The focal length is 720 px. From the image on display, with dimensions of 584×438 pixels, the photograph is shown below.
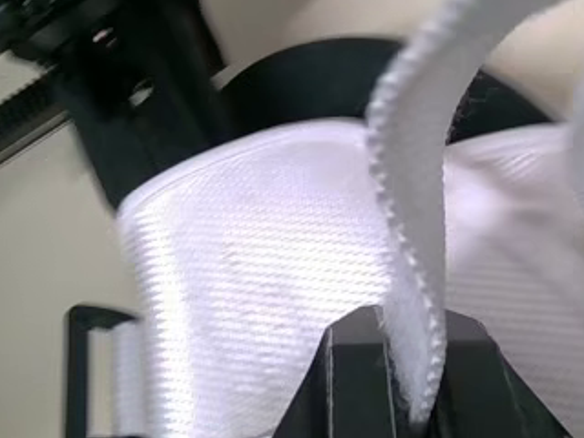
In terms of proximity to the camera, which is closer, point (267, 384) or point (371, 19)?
point (267, 384)

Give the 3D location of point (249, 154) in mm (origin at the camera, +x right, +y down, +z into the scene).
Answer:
(-8, -11, 133)

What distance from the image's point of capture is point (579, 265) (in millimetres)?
126

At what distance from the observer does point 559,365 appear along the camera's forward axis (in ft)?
0.38

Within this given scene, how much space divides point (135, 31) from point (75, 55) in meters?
0.01

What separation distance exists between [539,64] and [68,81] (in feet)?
0.35

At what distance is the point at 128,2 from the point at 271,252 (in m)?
0.07

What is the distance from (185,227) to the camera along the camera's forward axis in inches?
5.25

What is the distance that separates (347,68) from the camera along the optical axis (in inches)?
7.18

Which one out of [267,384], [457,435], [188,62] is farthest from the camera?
[188,62]

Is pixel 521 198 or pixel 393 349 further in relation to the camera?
pixel 521 198

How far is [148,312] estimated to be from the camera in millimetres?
131

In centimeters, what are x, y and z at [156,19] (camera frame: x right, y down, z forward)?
(-2.9, -4.3, 16.1)

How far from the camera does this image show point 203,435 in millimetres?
118

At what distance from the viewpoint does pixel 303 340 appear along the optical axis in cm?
12.0

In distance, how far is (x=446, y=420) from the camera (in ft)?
0.22

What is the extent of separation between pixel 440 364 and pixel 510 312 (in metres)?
0.06

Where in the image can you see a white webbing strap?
[409, 187]
